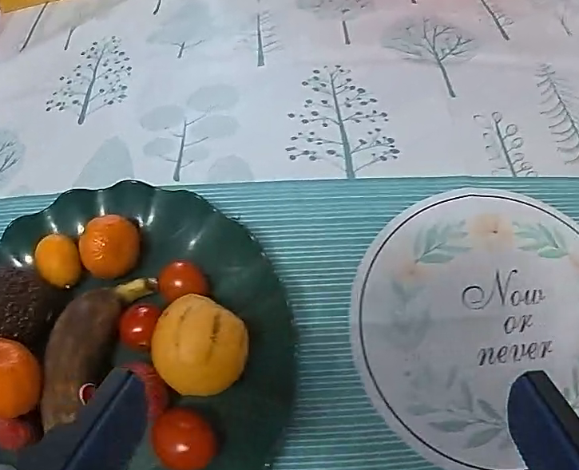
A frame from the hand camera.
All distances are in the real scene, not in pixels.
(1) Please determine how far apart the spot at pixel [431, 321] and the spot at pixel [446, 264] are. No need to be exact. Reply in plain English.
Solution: Best guess: 4 cm.
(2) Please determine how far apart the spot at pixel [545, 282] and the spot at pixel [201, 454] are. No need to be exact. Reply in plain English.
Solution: Best guess: 24 cm.
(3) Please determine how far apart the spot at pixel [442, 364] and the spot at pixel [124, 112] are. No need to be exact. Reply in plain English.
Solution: Best guess: 32 cm.
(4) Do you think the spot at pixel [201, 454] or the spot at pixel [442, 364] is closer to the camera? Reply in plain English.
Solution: The spot at pixel [201, 454] is nearer.
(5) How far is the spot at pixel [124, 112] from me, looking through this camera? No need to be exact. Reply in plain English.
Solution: Depth: 40 cm.
